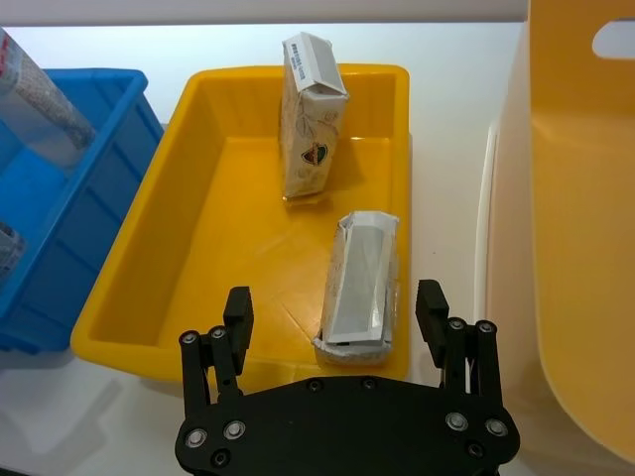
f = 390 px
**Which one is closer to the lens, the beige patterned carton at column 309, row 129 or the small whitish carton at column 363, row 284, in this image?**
small whitish carton

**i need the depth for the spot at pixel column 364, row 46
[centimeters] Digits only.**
42.9

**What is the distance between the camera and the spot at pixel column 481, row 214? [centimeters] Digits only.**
30.7

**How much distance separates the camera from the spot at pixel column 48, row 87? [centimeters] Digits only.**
29.5

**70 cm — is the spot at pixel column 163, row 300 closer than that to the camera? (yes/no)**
yes

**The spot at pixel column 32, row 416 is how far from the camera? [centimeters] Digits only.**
25.9

